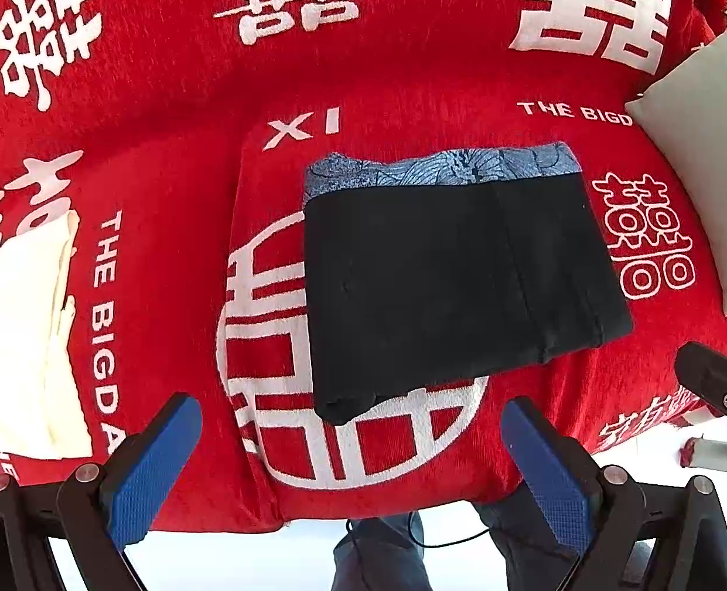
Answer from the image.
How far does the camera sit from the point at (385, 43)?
36.8 cm.

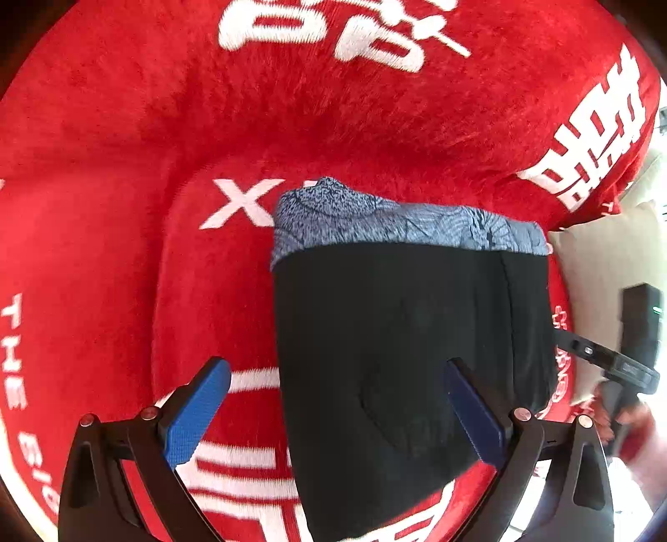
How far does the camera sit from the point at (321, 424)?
11.5 cm.

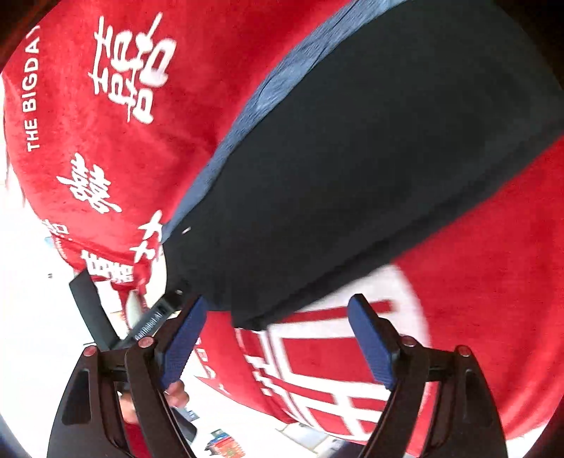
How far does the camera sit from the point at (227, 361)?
32.4 cm.

